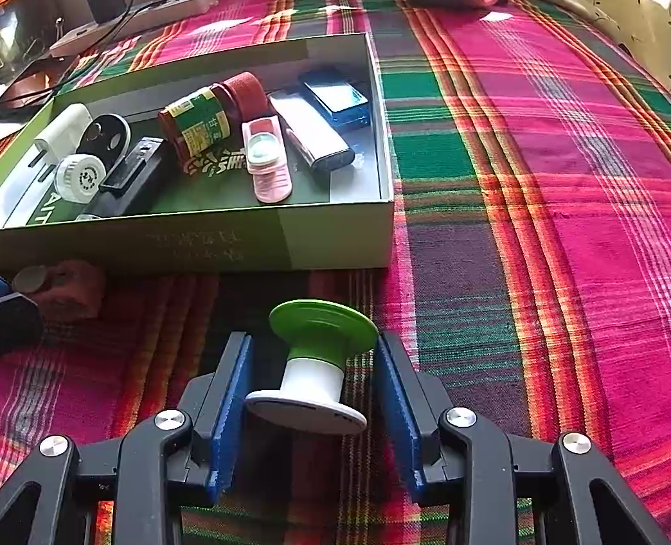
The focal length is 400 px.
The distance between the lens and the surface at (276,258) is 146 millimeters.
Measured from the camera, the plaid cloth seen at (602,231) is 150 millimeters away.
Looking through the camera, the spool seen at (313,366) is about 106 millimeters away.
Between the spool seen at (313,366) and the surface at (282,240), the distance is 50 millimeters.
